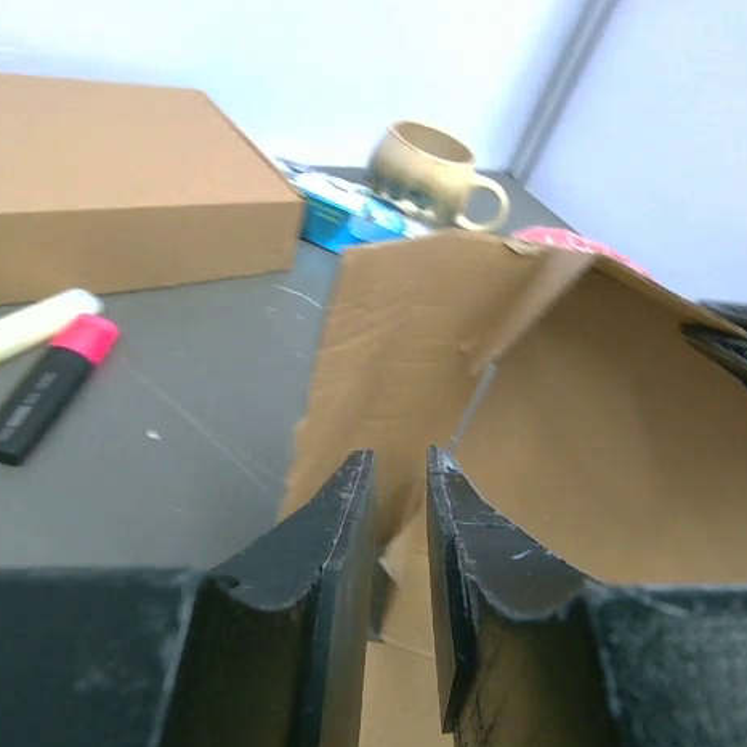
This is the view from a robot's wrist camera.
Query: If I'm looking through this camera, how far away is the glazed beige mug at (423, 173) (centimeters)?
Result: 55.0 cm
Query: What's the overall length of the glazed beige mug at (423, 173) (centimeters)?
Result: 13.7 cm
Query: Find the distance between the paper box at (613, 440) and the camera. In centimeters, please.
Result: 30.4 cm
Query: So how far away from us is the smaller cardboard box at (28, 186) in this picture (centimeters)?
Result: 36.6 cm
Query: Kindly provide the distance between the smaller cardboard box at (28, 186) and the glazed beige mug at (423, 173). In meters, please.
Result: 0.312 m
